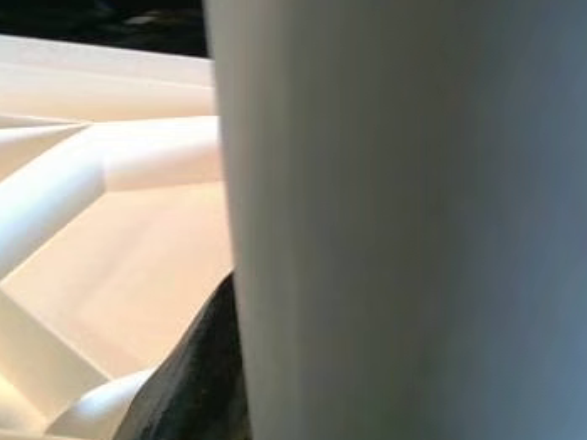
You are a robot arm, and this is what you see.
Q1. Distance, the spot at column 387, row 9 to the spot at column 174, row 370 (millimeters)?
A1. 44 millimetres.

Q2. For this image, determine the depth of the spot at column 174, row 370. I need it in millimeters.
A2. 73 millimetres.

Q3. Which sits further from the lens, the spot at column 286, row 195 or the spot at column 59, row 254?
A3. The spot at column 59, row 254.

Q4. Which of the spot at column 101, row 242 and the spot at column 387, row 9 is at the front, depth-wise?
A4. The spot at column 387, row 9.

